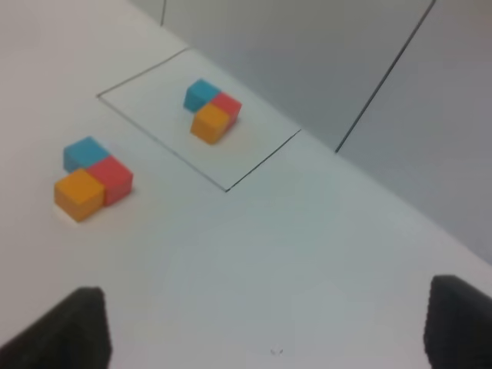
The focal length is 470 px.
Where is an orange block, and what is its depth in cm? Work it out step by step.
Pixel: (79, 192)
Opposite edges: (62, 179), (97, 210)
Span in the image = √((97 - 62)² + (210 - 179)²) = 47 px
True span ≈ 5.5 cm
Distance = focal length × true span / span in the image = 470 × 5.5 / 47 = 55.0 cm
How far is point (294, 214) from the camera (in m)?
0.674
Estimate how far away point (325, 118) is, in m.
0.781
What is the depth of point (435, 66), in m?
0.641
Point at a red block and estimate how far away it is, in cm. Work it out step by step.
Pixel: (108, 171)
Opposite edges: (103, 160), (122, 197)
Span in the image = √((122 - 103)² + (197 - 160)²) = 42 px
True span ≈ 5.2 cm
Distance = focal length × true span / span in the image = 470 × 5.2 / 42 = 58.2 cm
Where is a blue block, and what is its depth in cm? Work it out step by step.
Pixel: (201, 92)
Opposite edges: (184, 107), (211, 84)
Span in the image = √((211 - 184)² + (107 - 84)²) = 35 px
True span ≈ 5.5 cm
Distance = focal length × true span / span in the image = 470 × 5.5 / 35 = 73.9 cm
